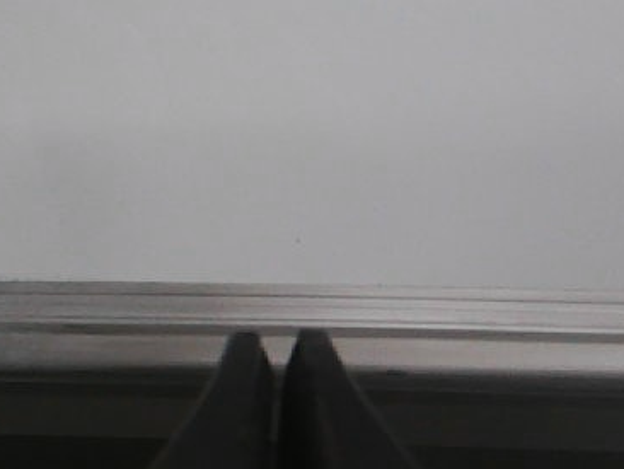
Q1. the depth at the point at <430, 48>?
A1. 18.8 cm

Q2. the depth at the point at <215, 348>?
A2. 17.7 cm

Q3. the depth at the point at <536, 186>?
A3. 18.6 cm

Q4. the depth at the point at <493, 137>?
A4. 18.7 cm

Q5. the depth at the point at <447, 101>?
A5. 18.7 cm

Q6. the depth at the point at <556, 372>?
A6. 17.8 cm

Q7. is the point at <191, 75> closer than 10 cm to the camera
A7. no

